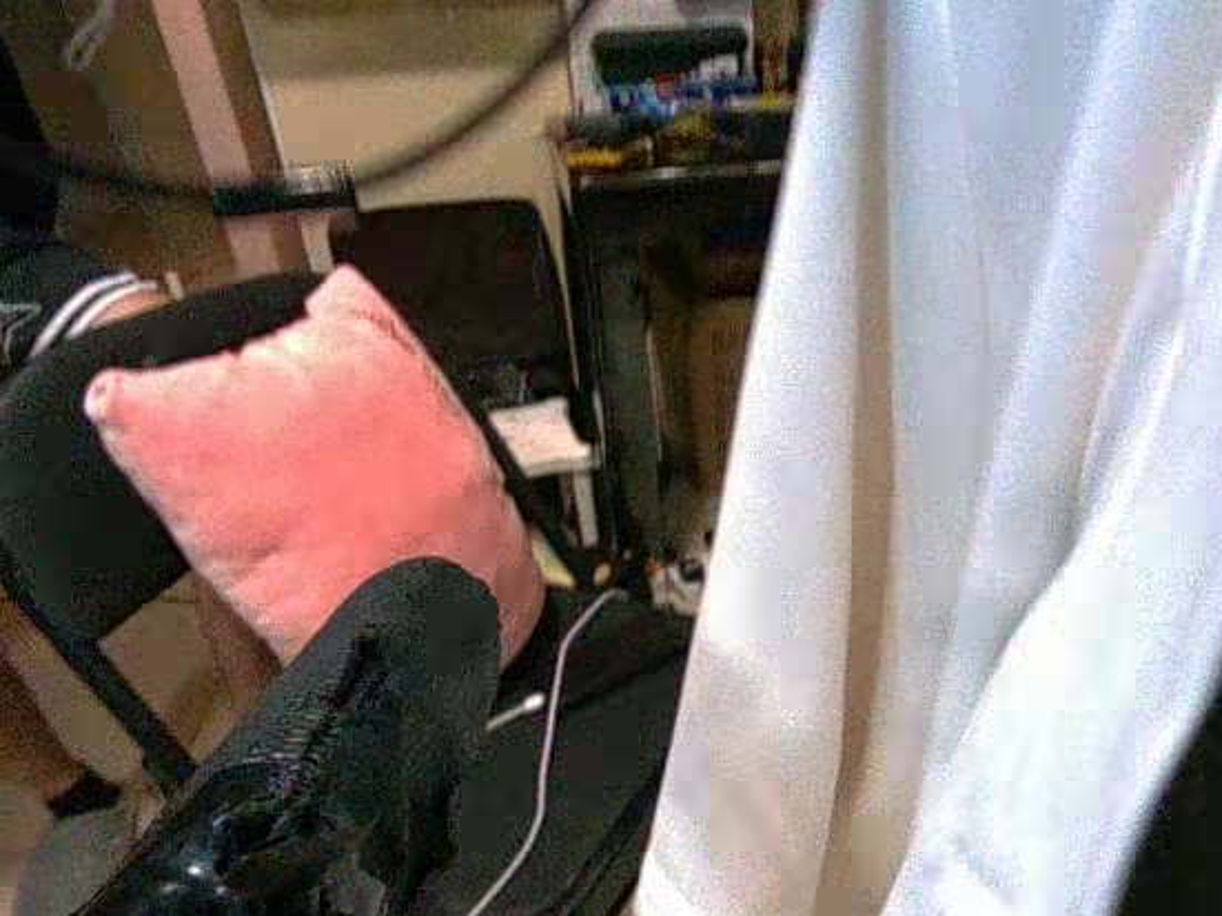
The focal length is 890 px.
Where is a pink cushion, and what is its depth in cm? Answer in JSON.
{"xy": [307, 460], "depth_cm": 67.7}
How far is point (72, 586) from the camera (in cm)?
64.3
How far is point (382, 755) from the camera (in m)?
0.07
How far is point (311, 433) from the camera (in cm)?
68.2
